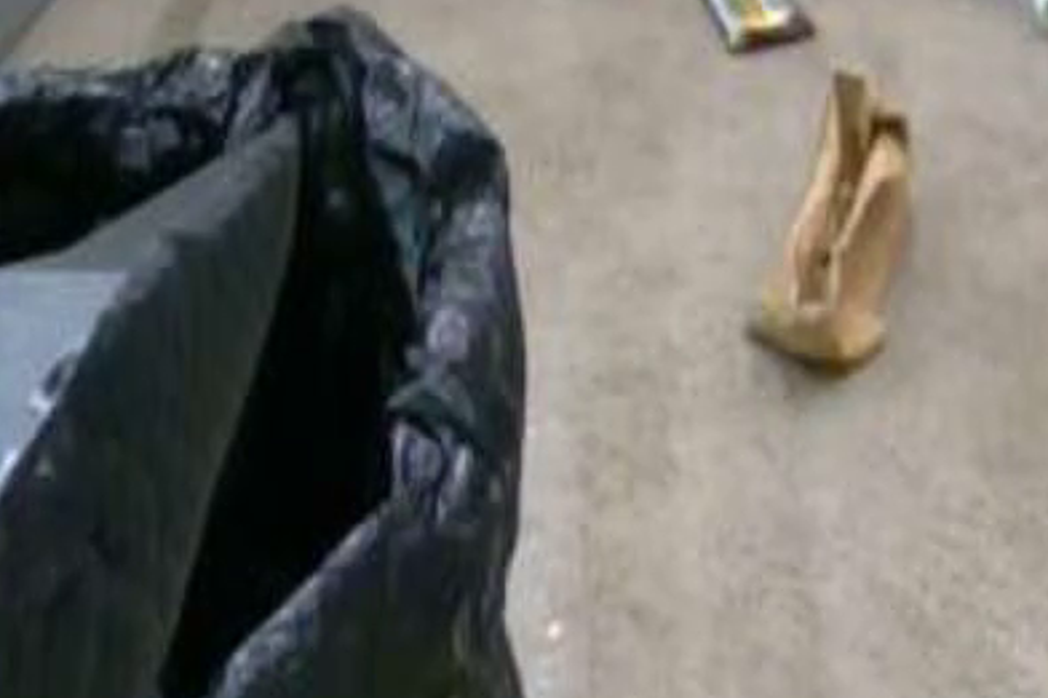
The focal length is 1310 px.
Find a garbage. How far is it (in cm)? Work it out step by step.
Position in the image: (819, 314)
Edge pixels: (807, 361), (892, 108)
Span in pixels = √((892 − 807)² + (361 − 108)²) = 267 px
Actual span ≈ 15.7 cm
Depth = focal length × actual span ÷ span in pixels = 1310 × 15.7 ÷ 267 = 77.0 cm
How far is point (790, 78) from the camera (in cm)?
102.7
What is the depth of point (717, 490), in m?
0.688
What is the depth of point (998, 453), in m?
0.696
